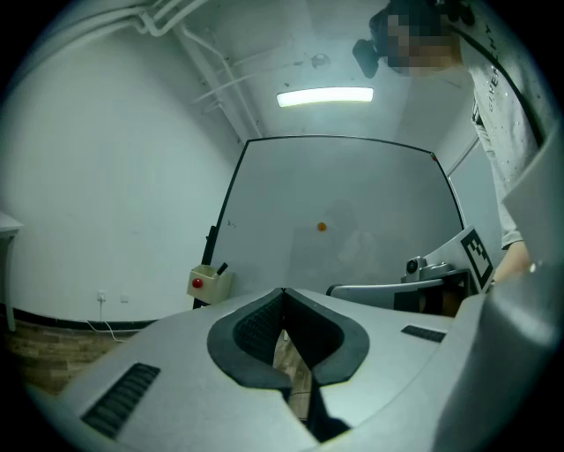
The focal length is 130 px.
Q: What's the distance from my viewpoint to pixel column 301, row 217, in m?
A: 0.513m
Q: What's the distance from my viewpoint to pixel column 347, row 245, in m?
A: 0.445m
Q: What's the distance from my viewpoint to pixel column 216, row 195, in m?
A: 2.107m
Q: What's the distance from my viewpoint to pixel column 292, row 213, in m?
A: 0.526m
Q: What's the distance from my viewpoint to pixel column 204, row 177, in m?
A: 1.823m
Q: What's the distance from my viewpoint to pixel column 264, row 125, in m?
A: 2.292m
